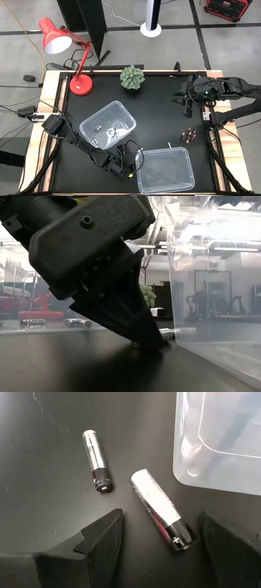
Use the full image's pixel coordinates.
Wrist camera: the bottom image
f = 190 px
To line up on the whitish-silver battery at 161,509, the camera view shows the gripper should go up.
